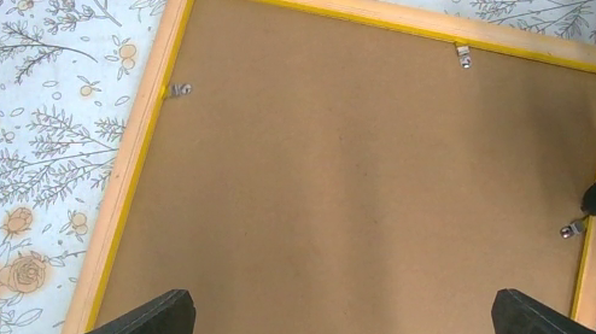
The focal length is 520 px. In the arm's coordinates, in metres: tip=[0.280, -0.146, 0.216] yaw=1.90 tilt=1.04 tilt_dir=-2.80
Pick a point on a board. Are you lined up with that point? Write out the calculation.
Board: at (345, 191)
Spot straight below the gripper: (356, 308)
Error right in the picture ≈ -0.007 m
Error up in the picture ≈ 0.081 m
Picture right, in the arm's axes = (cos(yaw), sin(yaw)) = (cos(1.90), sin(1.90)) = (-0.323, 0.946)
Picture up, in the arm's axes = (-sin(yaw), cos(yaw)) = (-0.946, -0.323)
Move = error right × picture right + error up × picture up = -0.007 × (-0.323, 0.946) + 0.081 × (-0.946, -0.323) = (-0.074, -0.033) m
Target = tip + move = (0.280, -0.146) + (-0.074, -0.033) = (0.206, -0.179) m
Distance to move = √((-0.074)² + (-0.033)²) = 0.081 m
Lined up (within 0.02 m)? 0.081 ≥ 0.02, so no
